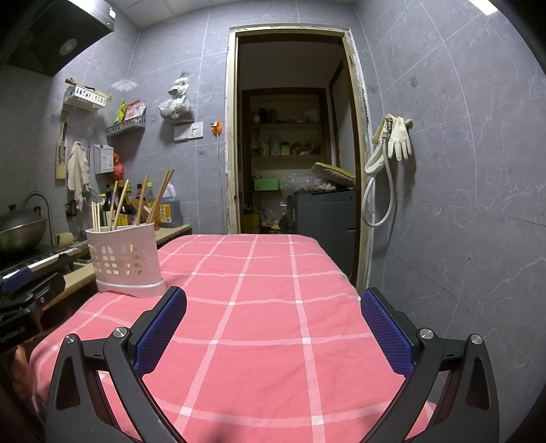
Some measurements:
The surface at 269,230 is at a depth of 224cm.
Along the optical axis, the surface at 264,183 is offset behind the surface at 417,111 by 157cm.
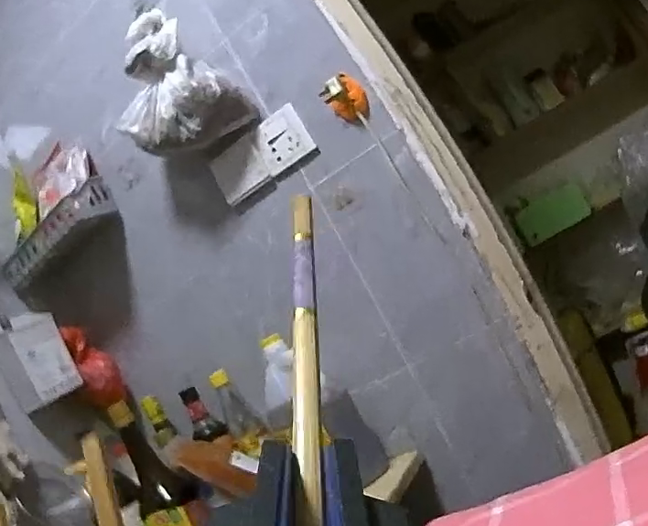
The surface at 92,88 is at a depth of 100cm.
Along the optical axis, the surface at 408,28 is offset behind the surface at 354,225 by 123cm.
